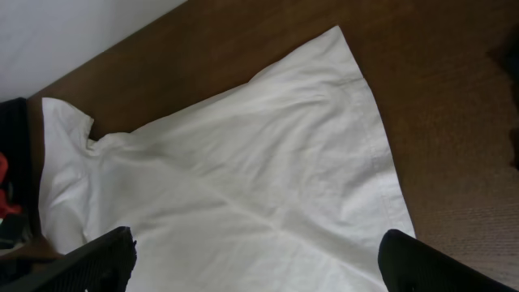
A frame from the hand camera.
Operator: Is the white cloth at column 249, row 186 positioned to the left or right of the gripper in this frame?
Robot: left
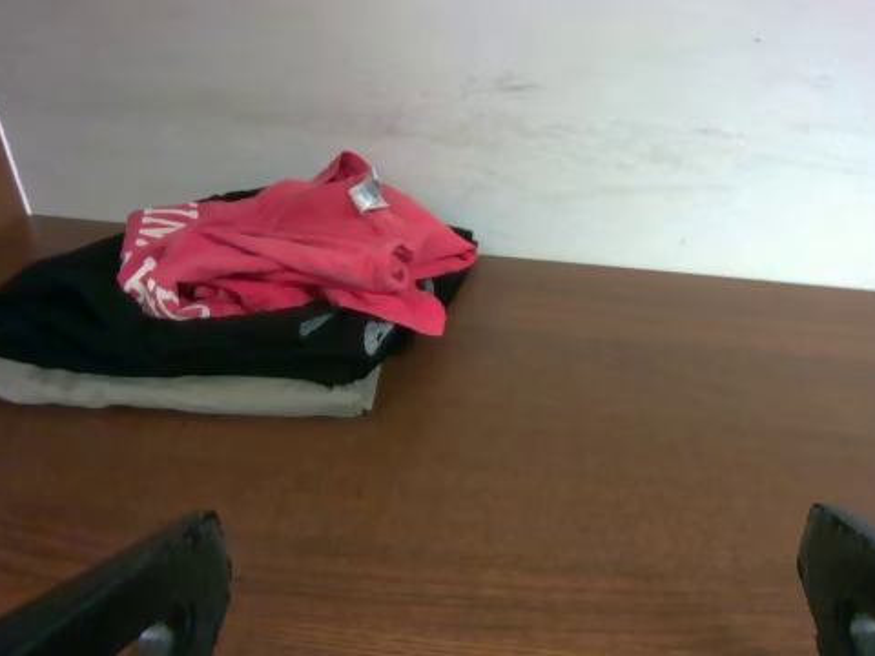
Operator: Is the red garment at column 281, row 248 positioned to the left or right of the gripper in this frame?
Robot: left
